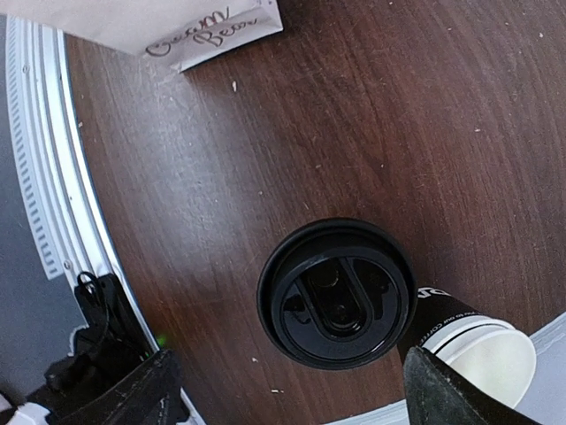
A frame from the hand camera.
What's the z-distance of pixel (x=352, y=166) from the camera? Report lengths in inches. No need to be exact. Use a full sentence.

The image puts pixel (x=352, y=166) at a depth of 10 inches.

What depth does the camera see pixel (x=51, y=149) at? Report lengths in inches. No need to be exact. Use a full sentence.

The range from the camera to pixel (x=51, y=149) is 11 inches.

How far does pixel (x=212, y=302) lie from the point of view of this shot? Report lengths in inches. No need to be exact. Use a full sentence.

The depth of pixel (x=212, y=302) is 11 inches.

